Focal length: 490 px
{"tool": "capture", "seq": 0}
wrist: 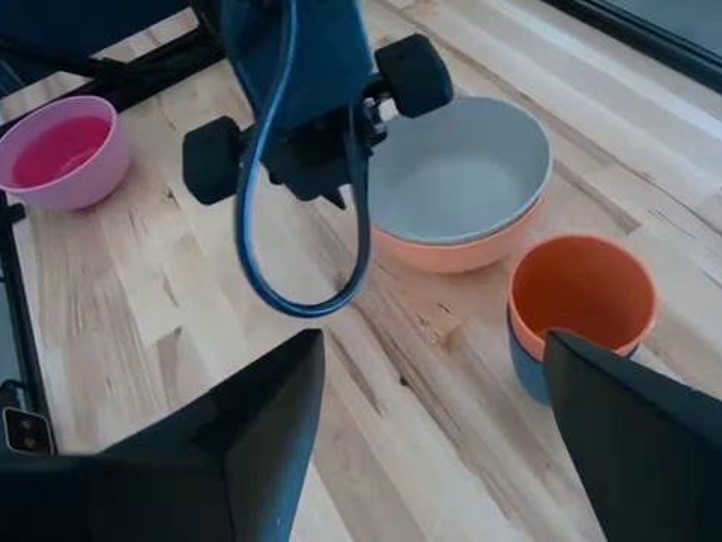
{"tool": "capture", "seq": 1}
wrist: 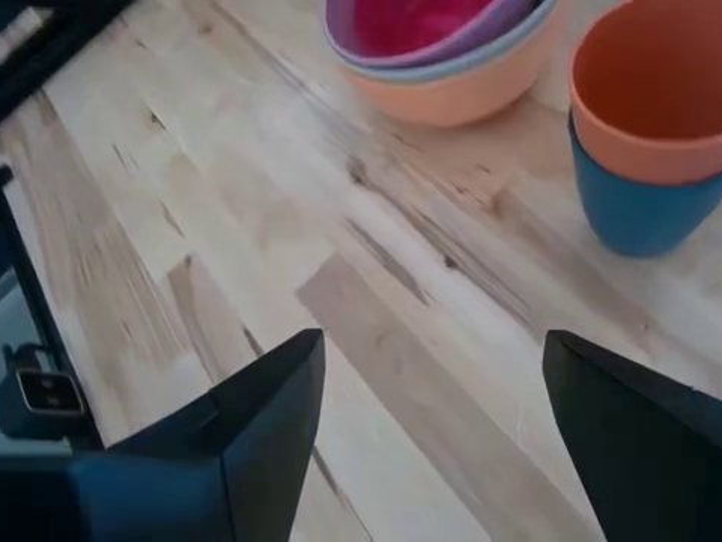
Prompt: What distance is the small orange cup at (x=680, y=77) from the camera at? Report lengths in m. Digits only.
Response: 0.219

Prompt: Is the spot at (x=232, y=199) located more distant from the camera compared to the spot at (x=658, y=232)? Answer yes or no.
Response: Yes

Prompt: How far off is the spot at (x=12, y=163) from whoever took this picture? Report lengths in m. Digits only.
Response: 0.581

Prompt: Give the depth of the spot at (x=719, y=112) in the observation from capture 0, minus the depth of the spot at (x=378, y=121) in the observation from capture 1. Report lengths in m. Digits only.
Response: 0.074

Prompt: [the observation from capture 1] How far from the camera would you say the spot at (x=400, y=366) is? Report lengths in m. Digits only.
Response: 0.314

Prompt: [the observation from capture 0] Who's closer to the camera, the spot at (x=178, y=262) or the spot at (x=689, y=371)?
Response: spot at (x=689, y=371)

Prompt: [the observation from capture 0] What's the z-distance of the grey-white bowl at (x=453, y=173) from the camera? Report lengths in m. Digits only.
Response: 0.474

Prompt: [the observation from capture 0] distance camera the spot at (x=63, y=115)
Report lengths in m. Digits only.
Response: 0.616

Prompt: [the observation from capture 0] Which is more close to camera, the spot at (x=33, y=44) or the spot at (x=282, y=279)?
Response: spot at (x=282, y=279)

